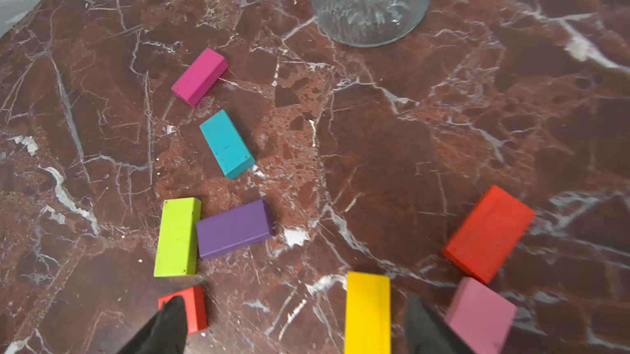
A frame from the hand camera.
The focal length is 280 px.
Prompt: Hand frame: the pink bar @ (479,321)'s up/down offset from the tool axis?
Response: Estimate: 81 mm down.

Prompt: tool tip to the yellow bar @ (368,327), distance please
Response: About 120 mm from the yellow bar @ (368,327).

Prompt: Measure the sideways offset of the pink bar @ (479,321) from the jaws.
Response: Best guess: 117 mm right.

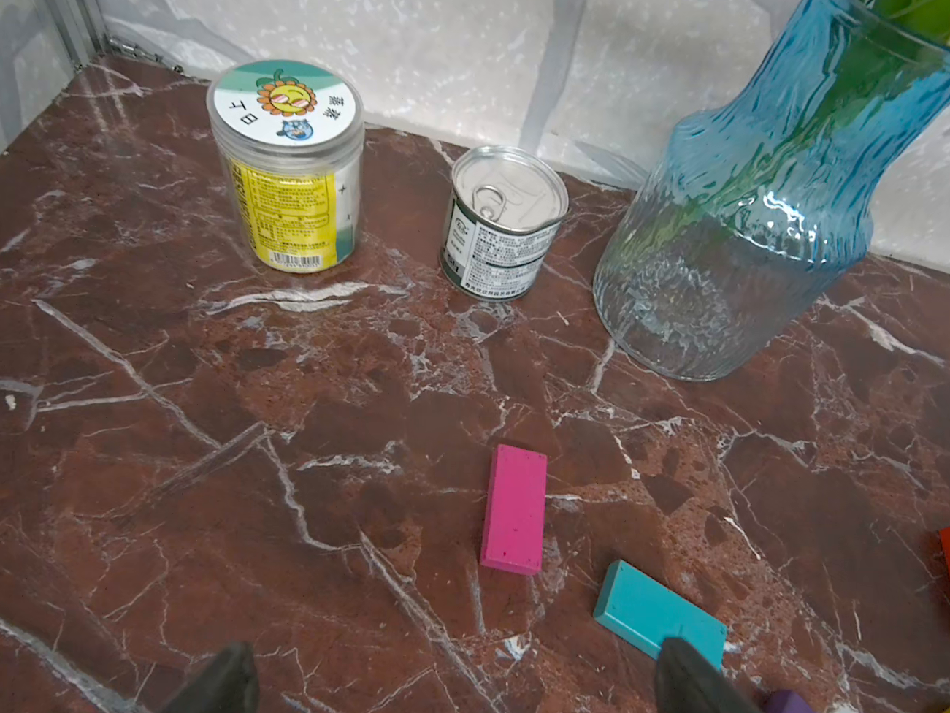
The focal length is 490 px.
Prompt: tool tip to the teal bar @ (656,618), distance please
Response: About 187 mm from the teal bar @ (656,618).

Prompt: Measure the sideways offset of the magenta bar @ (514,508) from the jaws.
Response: Best guess: 31 mm right.

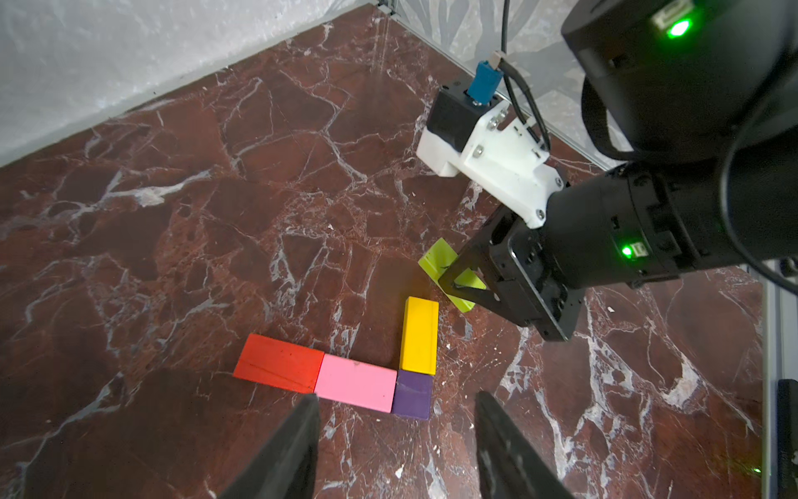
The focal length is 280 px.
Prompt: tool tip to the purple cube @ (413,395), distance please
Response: About 140 mm from the purple cube @ (413,395).

